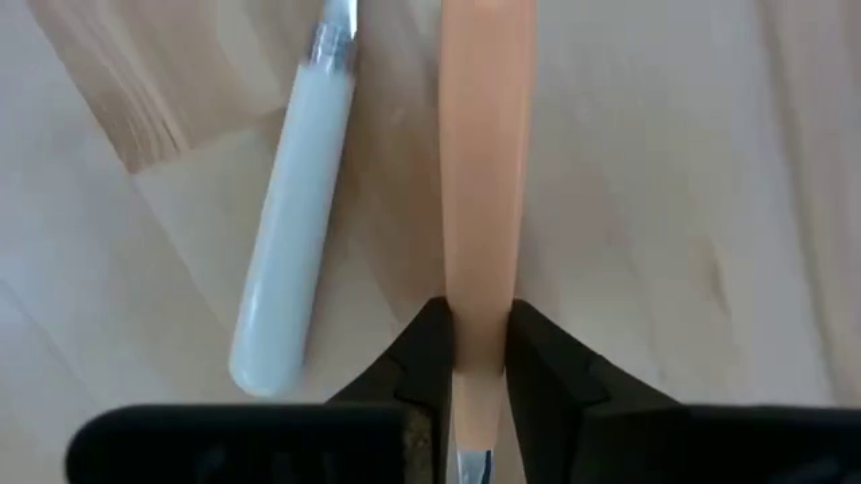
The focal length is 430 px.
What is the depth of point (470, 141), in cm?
8.7
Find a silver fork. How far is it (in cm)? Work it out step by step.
Pixel: (289, 217)
Opposite edges: (266, 191), (331, 203)
Size in pixels = sqrt((331 - 266)^2 + (203 - 191)^2) = 66 px
Real size ≈ 1.6 cm
Depth = focal length * real size / size in pixels = 430 * 1.6 / 66 = 10.4 cm
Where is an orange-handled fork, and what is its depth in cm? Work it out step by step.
Pixel: (480, 176)
Opposite edges: (443, 240), (518, 242)
Size in pixels = sqrt((518 - 443)^2 + (242 - 240)^2) = 75 px
Real size ≈ 1.6 cm
Depth = focal length * real size / size in pixels = 430 * 1.6 / 75 = 9.2 cm
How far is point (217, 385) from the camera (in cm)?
12.4
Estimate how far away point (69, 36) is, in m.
0.10
